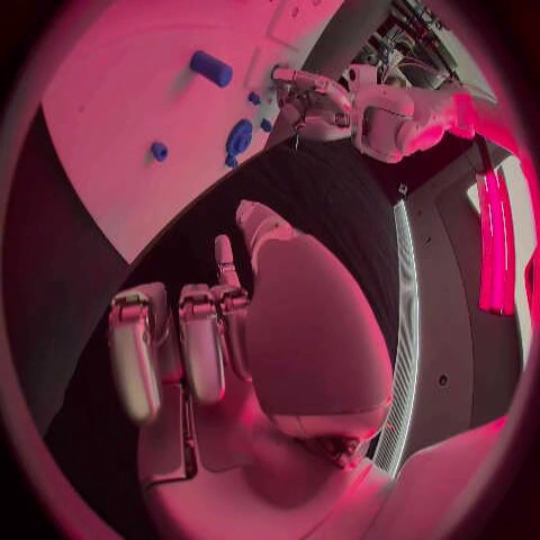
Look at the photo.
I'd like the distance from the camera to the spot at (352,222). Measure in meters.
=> Roughly 1.186 meters.
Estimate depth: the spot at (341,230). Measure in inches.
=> I'd estimate 42.3 inches.
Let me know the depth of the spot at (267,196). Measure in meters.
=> Approximately 0.821 meters.
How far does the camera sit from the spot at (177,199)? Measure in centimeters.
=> Maybe 20.8 centimeters.
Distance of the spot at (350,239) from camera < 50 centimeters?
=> No.
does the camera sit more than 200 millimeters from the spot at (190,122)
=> No.
